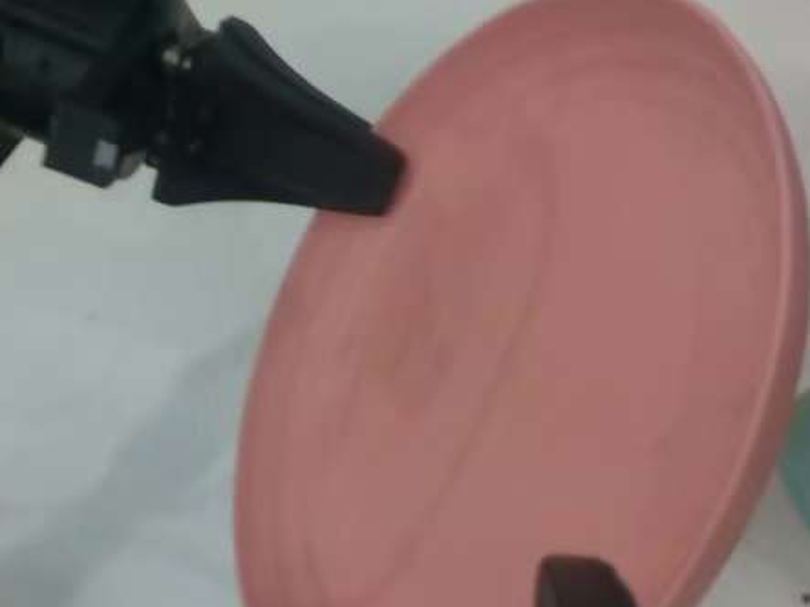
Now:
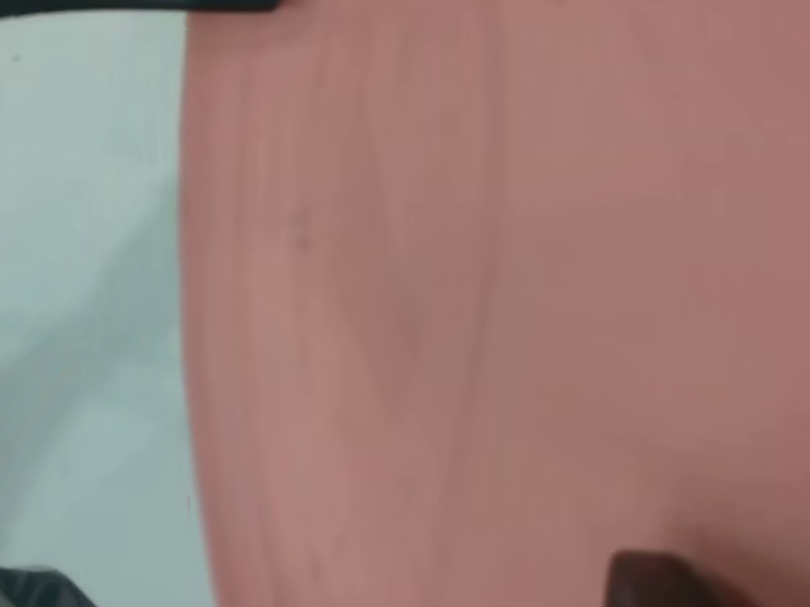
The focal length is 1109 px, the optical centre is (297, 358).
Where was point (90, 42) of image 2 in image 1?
[163, 317]
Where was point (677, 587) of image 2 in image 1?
on the gripper
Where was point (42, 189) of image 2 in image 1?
[106, 435]
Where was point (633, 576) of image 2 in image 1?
on the gripper
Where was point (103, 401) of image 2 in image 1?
out of view
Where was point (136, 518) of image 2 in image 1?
out of view
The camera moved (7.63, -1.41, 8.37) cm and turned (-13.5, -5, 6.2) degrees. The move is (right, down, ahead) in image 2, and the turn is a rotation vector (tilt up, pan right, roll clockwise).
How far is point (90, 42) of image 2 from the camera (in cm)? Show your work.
Same point in image 1: (163, 317)
Lens distortion: small
Without the rotation = (163, 317) rotated by (13.5, 5, -6.2) degrees = (239, 60)
Shift in x = 239 − 90 = 149 px
Pixels from centre = 239 − 297 = -58 px
Depth = (focal length × move right − pixels from centre × move ahead) ÷ shift = (1109 × 7.63 − (-58) × 8.37) ÷ 149 = (8461.67 − (-485.46)) ÷ 149 = 8947.13 ÷ 149 = 60.0 cm
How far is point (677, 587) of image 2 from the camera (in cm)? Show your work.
Same point in image 1: it moves with the camera, so can't triangulate
Depth by eye ≈ 11.3 cm
